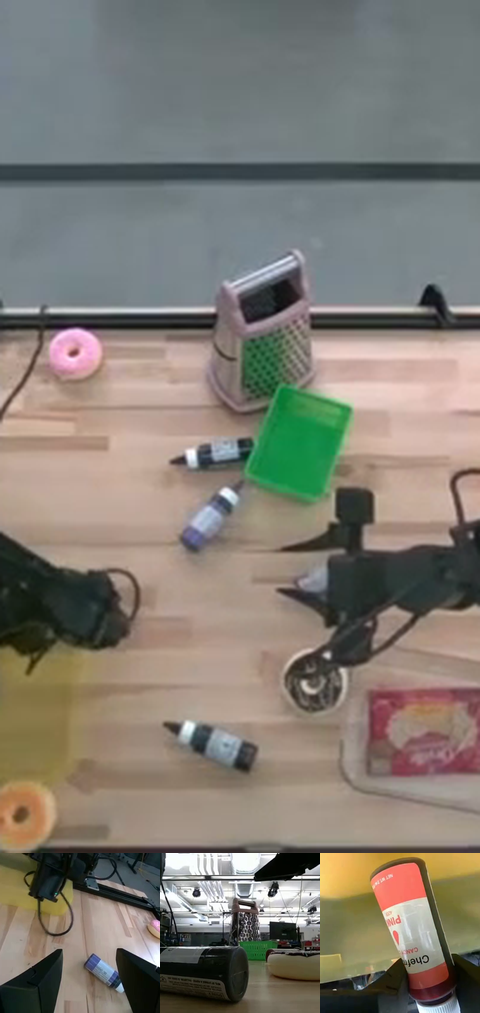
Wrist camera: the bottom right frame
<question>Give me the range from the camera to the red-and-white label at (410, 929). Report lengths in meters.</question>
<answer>0.071 m</answer>
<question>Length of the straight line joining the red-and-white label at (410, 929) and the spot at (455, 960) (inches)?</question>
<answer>1.6 in</answer>
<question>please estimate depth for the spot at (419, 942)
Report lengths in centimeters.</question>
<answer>7.1 cm</answer>
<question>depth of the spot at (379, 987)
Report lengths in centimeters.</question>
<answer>6.1 cm</answer>
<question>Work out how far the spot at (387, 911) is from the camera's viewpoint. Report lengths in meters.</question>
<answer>0.074 m</answer>
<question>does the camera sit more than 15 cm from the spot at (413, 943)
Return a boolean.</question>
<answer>false</answer>
